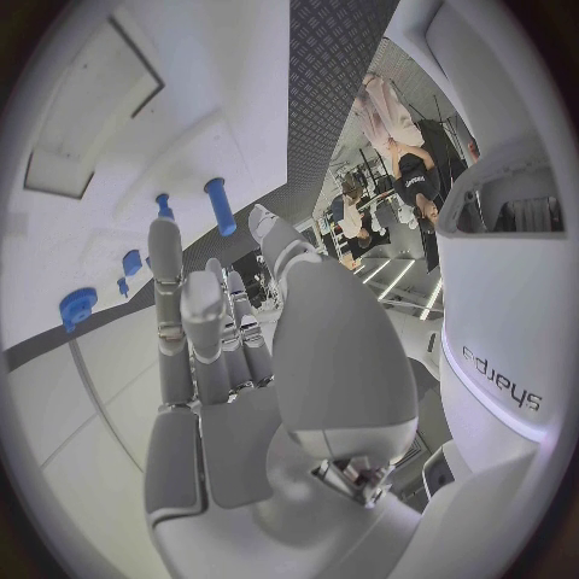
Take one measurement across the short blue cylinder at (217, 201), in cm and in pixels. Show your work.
Real size ~ 4.5 cm
Opposite edges: (212, 180), (227, 235)
Size in pixels = sqrt((227 - 212)**2 + (235 - 180)**2) = 57 px
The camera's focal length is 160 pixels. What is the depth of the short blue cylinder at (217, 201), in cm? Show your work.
Distance = focal length * real size / size in pixels = 160 * 4.5 / 57 = 12.6 cm
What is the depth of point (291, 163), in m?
0.191
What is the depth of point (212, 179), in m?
0.129
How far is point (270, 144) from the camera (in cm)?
13.3
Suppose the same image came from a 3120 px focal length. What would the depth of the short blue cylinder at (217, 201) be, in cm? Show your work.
Distance = focal length * real size / size in pixels = 3120 * 4.5 / 57 = 246.3 cm
